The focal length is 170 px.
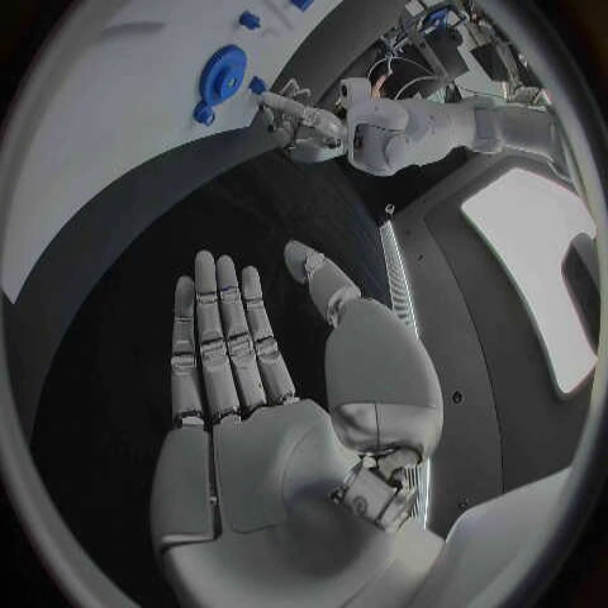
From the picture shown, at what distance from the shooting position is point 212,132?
7.39 inches

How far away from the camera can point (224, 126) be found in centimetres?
20.3

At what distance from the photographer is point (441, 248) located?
1509 millimetres

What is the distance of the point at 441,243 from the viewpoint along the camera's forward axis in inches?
60.28

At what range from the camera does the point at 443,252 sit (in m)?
1.461
